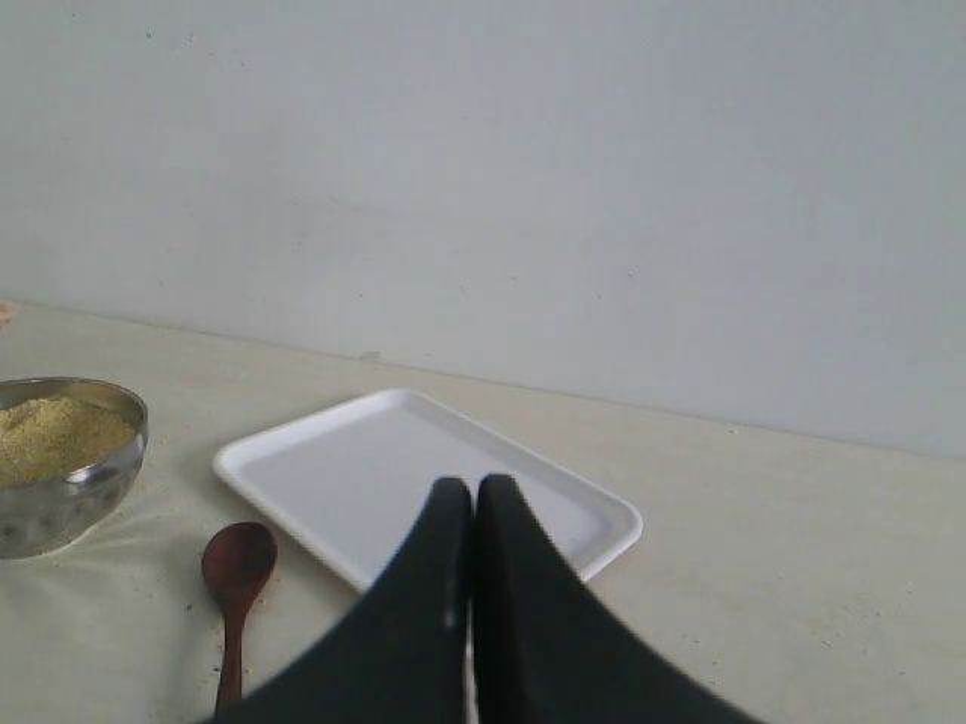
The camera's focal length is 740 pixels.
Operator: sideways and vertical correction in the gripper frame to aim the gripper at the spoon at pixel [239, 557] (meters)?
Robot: 0.135 meters left and 0.201 meters down.
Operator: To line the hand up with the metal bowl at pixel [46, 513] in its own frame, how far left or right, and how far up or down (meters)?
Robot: 0.224 meters left and 0.155 meters down.
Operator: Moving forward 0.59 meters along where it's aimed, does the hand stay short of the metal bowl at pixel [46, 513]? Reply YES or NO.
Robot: NO.
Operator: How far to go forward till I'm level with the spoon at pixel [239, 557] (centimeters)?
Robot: Approximately 25.9 centimeters.
